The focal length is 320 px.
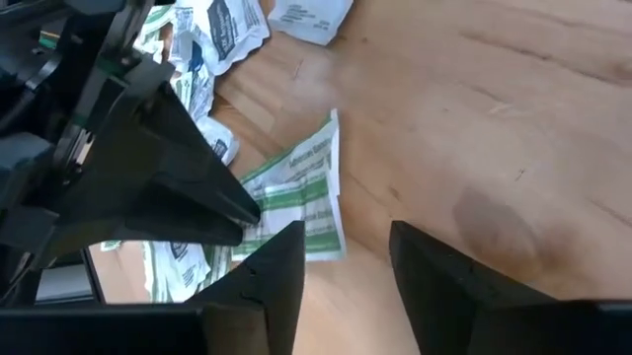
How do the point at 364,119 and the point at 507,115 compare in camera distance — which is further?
the point at 364,119

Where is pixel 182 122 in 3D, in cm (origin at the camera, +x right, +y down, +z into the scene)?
(-5.9, -2.3, 13.4)

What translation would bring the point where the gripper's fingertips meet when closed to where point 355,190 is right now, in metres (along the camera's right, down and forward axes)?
(0.003, -0.013, 0.014)

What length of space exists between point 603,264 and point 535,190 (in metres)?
0.022

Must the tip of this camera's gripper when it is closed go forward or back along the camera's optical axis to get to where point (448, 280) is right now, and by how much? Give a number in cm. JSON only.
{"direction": "back", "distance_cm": 4.2}

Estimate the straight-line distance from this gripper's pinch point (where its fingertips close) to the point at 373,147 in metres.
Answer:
0.033

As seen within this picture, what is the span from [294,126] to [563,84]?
9.9 cm

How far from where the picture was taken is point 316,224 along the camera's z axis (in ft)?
0.435

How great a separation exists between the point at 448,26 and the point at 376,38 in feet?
0.090

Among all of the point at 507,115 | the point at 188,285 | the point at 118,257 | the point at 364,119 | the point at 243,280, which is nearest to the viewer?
the point at 243,280

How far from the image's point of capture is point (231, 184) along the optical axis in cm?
15.4

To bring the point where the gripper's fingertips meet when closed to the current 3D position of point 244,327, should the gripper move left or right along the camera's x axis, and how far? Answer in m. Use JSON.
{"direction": "left", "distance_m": 0.022}

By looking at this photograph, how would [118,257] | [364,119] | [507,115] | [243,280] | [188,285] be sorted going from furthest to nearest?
1. [118,257]
2. [188,285]
3. [364,119]
4. [507,115]
5. [243,280]

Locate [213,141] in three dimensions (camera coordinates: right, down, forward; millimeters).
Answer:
(-62, -21, 183)

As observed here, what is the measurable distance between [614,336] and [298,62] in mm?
141

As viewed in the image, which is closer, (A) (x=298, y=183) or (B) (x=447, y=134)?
(B) (x=447, y=134)

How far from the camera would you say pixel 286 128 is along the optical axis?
0.151 metres

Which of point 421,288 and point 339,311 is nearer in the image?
point 421,288

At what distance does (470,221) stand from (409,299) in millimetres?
30

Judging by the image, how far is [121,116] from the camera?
0.382 ft

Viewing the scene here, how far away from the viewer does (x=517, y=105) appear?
91mm

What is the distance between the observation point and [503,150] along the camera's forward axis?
9.2 cm

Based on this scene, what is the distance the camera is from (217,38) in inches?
7.44

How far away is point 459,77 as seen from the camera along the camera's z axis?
102 mm

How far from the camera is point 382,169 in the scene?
11.7 cm

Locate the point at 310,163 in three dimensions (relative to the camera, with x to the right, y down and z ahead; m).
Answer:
(-0.005, -0.006, 0.137)
